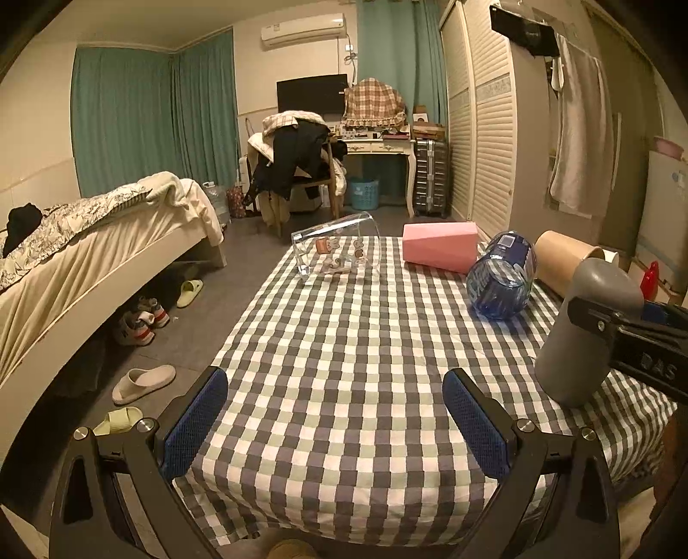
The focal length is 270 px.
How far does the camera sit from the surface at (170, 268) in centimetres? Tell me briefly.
The camera sees the surface at (170, 268) at a depth of 152.5 centimetres.

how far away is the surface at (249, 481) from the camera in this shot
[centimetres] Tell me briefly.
Seen from the camera, the surface at (249, 481) lies at a depth of 11.9 centimetres.

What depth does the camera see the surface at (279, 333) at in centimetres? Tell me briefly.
The estimated depth of the surface at (279, 333) from the camera is 23.3 centimetres.

